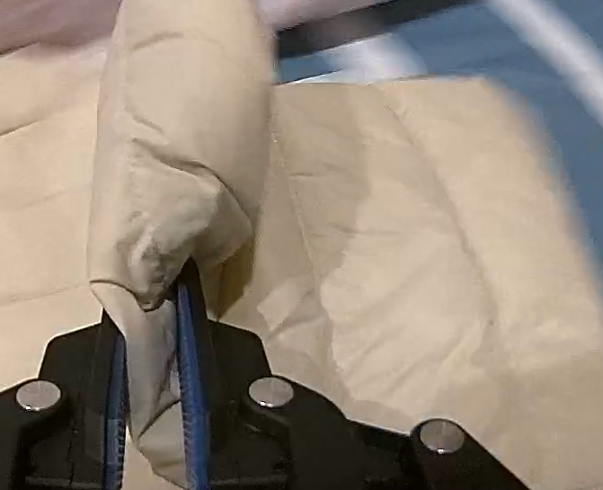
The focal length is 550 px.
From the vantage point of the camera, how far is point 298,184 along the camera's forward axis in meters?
0.218

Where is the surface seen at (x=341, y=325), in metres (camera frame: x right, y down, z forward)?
(0.014, 0.027, 0.187)

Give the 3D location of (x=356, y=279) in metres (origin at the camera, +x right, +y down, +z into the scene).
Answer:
(0.020, 0.012, 0.196)

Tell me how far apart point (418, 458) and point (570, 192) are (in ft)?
0.708

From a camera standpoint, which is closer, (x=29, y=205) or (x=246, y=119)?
(x=246, y=119)

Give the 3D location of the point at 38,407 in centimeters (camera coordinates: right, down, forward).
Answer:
(-3.7, 2.6, 7.3)

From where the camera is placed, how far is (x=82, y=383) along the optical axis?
8.6cm

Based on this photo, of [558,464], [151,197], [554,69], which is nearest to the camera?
[151,197]

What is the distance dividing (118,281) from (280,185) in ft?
0.393

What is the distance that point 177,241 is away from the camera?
107 mm

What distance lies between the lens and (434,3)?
0.316 metres

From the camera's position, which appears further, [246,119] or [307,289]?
[307,289]

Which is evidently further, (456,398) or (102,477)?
(456,398)

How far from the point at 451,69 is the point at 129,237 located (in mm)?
237

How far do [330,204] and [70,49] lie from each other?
15.6 centimetres

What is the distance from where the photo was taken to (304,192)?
8.48 inches

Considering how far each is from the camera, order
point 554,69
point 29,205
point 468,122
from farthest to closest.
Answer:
point 554,69, point 468,122, point 29,205

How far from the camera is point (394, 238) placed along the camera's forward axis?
205 millimetres

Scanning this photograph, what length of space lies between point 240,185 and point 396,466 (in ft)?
0.213

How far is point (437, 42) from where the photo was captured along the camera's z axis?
29.8 cm

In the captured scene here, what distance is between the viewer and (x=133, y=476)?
0.529ft

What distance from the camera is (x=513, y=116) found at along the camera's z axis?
0.848ft

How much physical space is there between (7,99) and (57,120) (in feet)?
0.100
